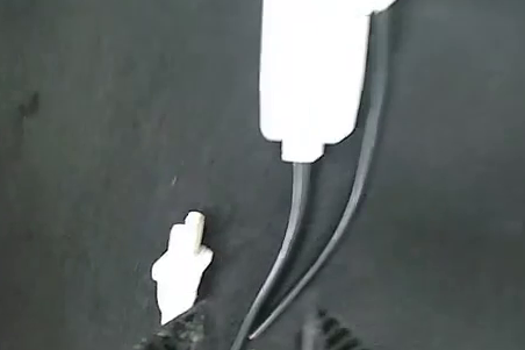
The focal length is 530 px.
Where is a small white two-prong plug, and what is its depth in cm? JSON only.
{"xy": [182, 271], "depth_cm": 19.1}
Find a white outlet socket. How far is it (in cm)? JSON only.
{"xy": [315, 61], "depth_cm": 16.0}
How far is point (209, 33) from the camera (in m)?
0.176
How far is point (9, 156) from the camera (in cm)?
18.8
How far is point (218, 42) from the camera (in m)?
0.176
